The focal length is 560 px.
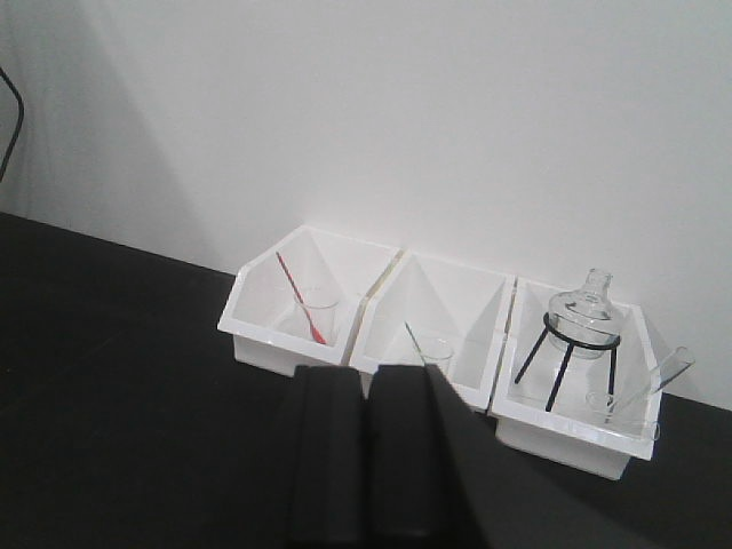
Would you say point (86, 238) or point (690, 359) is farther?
point (86, 238)

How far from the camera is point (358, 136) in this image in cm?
74.2

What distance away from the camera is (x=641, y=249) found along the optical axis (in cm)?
68.6

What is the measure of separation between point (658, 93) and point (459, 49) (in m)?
0.225

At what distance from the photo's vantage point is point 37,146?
901 mm

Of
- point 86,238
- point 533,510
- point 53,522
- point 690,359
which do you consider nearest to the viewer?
point 533,510

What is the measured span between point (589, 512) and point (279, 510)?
4.0cm

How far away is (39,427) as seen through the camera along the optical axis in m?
0.530

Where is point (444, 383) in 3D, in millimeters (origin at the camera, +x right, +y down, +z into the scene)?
(15, 25, 109)

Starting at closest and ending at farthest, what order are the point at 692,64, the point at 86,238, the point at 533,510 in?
the point at 533,510 < the point at 692,64 < the point at 86,238

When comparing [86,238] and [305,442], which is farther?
[86,238]

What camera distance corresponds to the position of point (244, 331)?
2.051 feet

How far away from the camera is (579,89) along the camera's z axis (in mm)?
647

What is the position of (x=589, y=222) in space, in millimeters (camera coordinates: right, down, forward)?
(274, -42, 693)

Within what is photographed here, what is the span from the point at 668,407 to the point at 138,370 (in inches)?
25.17

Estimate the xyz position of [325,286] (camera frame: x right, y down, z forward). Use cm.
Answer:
(-5.7, 4.2, 80.4)

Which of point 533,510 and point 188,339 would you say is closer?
point 533,510

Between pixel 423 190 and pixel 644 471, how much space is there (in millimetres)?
406

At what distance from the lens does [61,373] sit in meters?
0.606

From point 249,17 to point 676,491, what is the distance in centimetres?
73.2

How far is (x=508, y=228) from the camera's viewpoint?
0.725 metres

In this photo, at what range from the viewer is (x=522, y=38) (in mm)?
646

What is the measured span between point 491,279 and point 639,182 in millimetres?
211
